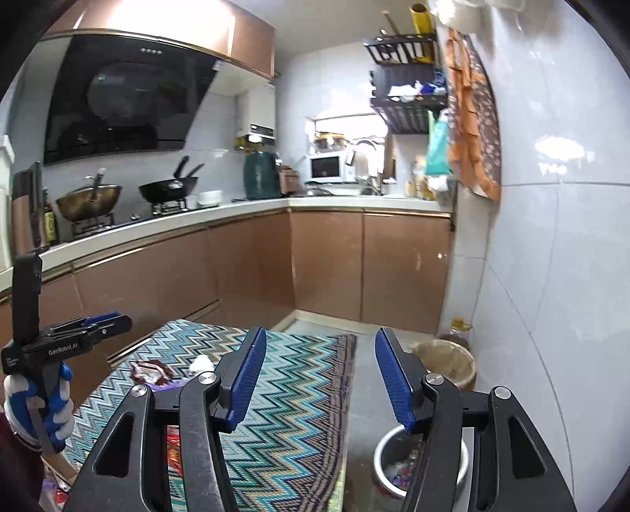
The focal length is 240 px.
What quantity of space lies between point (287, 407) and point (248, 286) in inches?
32.65

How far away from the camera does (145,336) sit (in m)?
0.660

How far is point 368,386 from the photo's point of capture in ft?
3.336

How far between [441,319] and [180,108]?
6.012 ft

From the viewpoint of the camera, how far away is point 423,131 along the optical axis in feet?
4.476

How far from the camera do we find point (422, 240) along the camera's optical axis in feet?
3.683

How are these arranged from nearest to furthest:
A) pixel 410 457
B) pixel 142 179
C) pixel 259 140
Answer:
pixel 410 457, pixel 142 179, pixel 259 140

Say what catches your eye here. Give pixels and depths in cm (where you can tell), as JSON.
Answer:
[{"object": "dark red wrapper", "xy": [151, 370], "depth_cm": 42.8}, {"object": "white-rimmed bin", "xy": [384, 445], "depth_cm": 48.3}, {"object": "white paper", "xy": [201, 362], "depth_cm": 50.8}, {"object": "tiled wall", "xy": [551, 295]}, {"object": "beige bin", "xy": [445, 362], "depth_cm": 84.9}]

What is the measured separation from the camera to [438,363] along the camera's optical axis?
2.845 feet

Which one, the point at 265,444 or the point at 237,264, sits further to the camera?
the point at 237,264

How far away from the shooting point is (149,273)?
673 mm

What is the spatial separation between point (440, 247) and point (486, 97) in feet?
2.442

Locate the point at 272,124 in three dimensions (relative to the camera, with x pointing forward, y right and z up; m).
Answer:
(1.721, -0.398, 1.181)

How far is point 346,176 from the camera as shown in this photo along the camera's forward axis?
1704 mm

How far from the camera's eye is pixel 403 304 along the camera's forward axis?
1.266 m

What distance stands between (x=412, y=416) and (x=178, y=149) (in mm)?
1593

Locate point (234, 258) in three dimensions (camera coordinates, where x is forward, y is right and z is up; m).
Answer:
(1.058, -0.390, 0.042)

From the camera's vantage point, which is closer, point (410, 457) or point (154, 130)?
point (410, 457)
